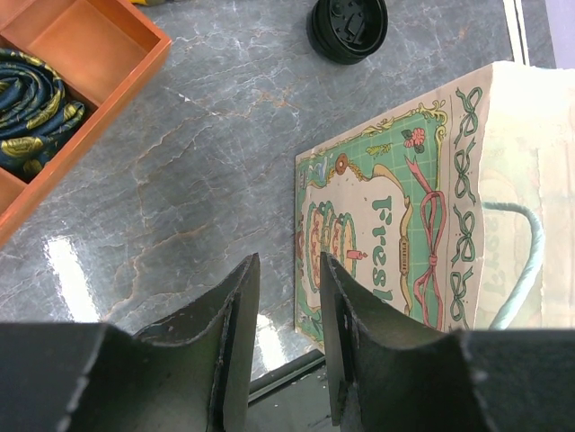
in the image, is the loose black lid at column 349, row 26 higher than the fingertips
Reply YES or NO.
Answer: YES
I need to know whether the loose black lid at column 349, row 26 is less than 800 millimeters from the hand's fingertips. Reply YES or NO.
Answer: YES
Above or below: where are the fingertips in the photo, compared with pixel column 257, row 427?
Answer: above
